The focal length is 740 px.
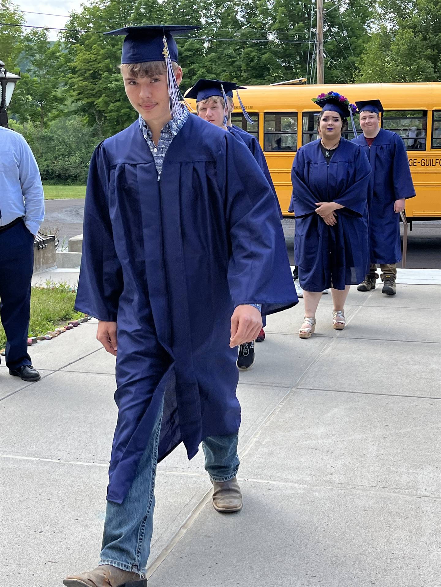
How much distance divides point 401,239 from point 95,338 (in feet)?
30.4

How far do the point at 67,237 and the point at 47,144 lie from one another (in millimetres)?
25298

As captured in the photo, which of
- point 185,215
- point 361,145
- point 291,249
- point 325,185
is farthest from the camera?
point 291,249

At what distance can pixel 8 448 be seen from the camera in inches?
153

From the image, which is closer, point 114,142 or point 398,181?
point 114,142

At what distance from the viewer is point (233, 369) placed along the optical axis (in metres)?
2.81

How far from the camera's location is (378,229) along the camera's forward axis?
8.27 metres

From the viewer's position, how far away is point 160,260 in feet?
8.42

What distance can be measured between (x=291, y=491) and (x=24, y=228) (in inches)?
108

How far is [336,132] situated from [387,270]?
244 cm

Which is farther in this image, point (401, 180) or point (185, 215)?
point (401, 180)

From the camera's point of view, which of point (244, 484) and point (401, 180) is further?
point (401, 180)

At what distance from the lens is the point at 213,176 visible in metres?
2.61

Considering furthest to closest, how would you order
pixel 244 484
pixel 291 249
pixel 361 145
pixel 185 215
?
1. pixel 291 249
2. pixel 361 145
3. pixel 244 484
4. pixel 185 215

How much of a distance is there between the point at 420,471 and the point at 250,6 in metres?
40.3

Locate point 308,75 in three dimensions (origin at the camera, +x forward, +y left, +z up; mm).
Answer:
(38844, -4653, 11523)

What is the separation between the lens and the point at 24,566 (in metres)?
2.71

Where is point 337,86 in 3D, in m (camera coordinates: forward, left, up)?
(13.95, -2.21, 3.93)

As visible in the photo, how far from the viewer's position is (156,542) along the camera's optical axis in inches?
113

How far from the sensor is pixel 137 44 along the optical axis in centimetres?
261

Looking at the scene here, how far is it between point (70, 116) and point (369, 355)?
48823 mm

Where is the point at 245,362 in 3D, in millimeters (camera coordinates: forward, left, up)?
(5297, -181, -496)

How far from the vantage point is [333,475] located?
3.49 meters
